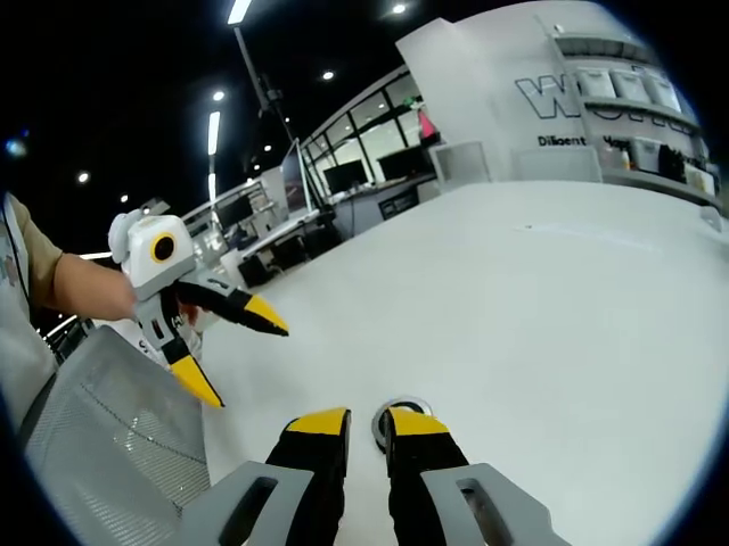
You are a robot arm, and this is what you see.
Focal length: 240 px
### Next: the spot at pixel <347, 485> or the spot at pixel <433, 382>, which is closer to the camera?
The spot at pixel <347, 485>

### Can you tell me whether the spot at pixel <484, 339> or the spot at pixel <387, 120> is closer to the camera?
The spot at pixel <484, 339>

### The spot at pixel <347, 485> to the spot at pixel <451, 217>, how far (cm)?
About 60.9 cm

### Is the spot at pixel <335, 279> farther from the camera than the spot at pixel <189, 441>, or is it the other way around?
The spot at pixel <335, 279>

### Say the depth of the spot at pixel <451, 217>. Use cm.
About 58.5 cm

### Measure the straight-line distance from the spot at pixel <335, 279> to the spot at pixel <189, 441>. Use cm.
About 38.4 cm

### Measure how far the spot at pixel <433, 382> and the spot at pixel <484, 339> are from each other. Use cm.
About 6.5 cm

